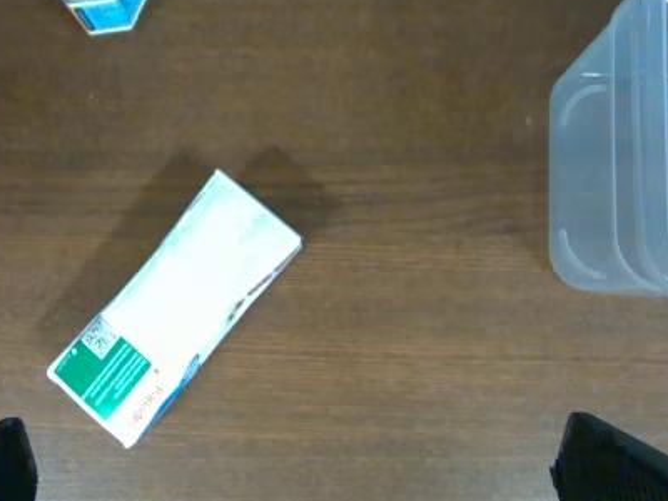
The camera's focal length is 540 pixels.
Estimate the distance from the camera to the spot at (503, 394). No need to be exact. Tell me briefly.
About 11 in from the camera.
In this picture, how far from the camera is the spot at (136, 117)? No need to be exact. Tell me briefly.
Estimated at 11 in.
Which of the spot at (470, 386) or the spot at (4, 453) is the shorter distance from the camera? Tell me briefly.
The spot at (4, 453).
